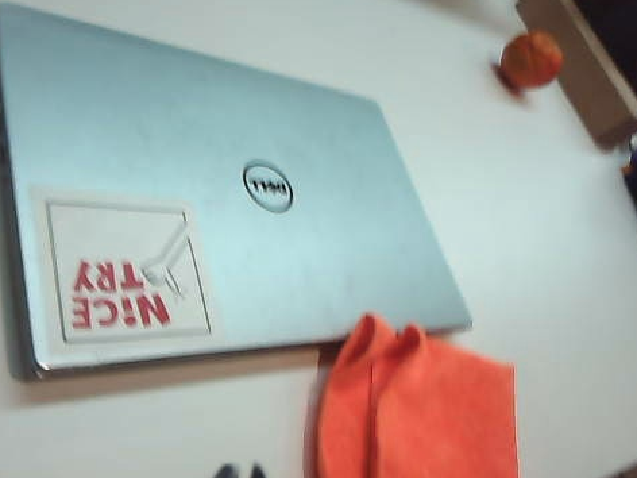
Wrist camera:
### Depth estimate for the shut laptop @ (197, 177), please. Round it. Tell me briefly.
That's 38 centimetres.

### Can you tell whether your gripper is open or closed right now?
No, too little of the gripper is visible in this view to tell whether it is open or closed.

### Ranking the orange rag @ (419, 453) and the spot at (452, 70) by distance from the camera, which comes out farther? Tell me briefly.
The spot at (452, 70), by depth.

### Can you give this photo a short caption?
A closed silver Dell laptop with a sticker lies on a white surface near an orange cloth and a small round orange object.

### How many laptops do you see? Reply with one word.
One

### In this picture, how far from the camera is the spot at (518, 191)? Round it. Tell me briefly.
Depth: 70 centimetres.

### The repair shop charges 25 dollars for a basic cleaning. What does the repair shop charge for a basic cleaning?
25 dollars

